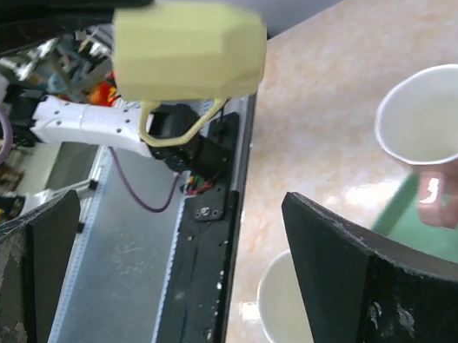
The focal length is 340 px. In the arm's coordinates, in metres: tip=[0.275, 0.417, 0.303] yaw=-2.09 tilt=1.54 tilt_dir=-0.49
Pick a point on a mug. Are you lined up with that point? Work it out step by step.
Mug: at (422, 115)
Where the gripper would land if it went straight down: (403, 310)
Error right in the picture ≈ 0.091 m
Error up in the picture ≈ 0.121 m
Picture right, in the arm's axes = (cos(yaw), sin(yaw)) = (cos(-2.09), sin(-2.09)) = (-0.496, -0.868)
Picture up, in the arm's axes = (-sin(yaw), cos(yaw)) = (0.868, -0.496)
Move = error right × picture right + error up × picture up = 0.091 × (-0.496, -0.868) + 0.121 × (0.868, -0.496) = (0.060, -0.139) m
Goal = tip + move = (0.275, 0.417) + (0.060, -0.139) = (0.335, 0.278) m
Length of the move = √(0.060² + (-0.139)²) = 0.151 m
Lined up (within 0.02 m)? 0.151 ≥ 0.02, so no
